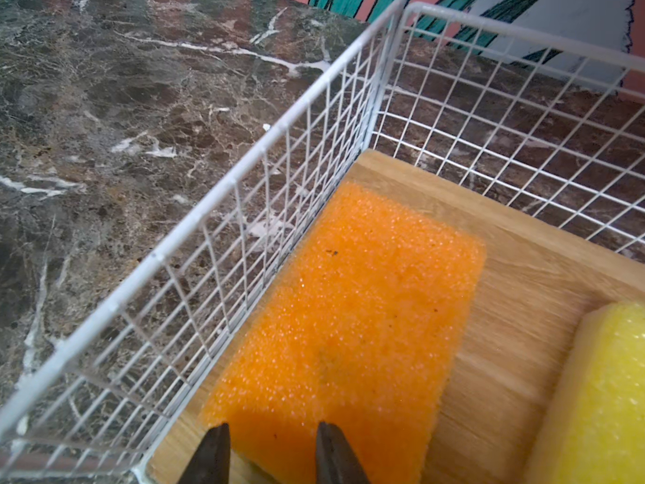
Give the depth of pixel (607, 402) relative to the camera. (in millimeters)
~119 millimetres

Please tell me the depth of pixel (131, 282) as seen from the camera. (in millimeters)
~58 millimetres

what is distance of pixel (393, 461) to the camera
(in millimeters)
~99 millimetres

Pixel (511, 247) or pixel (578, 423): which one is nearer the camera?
pixel (578, 423)

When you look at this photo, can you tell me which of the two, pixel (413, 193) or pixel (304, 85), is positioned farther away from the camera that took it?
pixel (304, 85)

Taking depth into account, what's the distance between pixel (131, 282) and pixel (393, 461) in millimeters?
~91 millimetres

